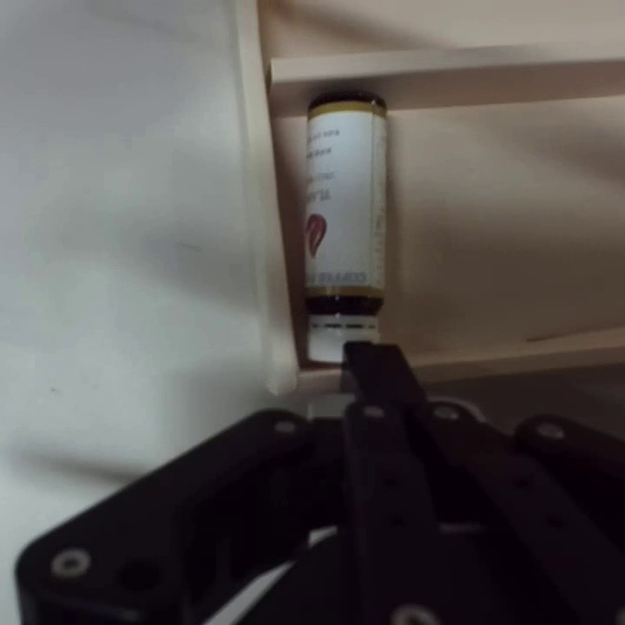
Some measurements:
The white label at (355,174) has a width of 2.4 cm.
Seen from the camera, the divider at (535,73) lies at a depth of 20.3 cm.
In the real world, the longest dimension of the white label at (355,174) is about 5.3 cm.
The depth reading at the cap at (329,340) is 19.0 cm.
